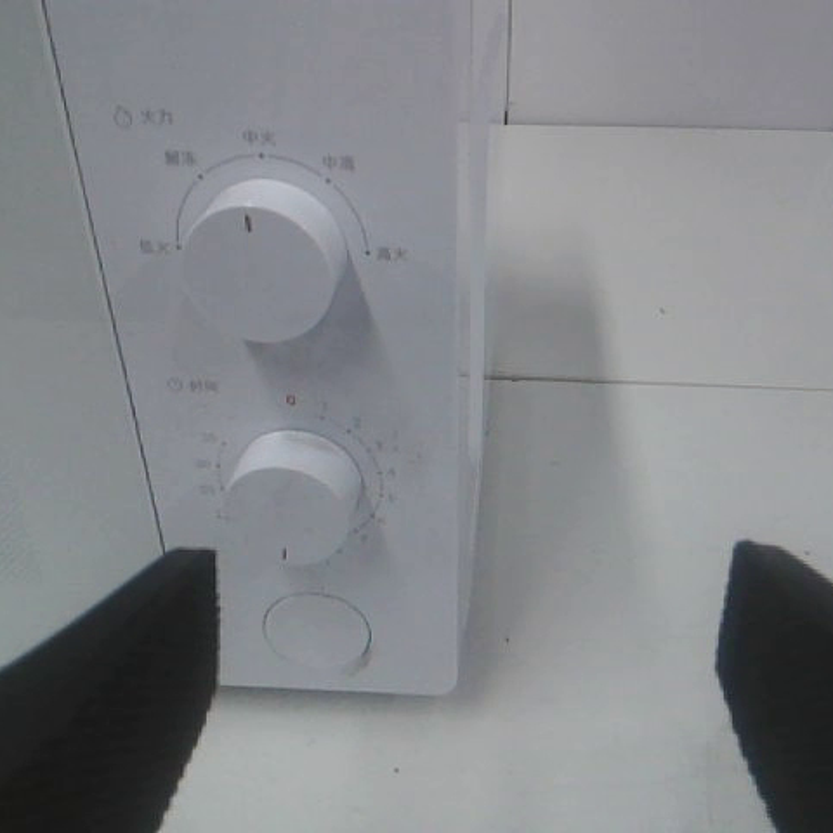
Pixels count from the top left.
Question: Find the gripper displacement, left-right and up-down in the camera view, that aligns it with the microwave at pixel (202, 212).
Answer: Left: 2.5 inches and up: 1.4 inches.

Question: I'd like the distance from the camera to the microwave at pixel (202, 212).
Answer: Around 8.6 inches.

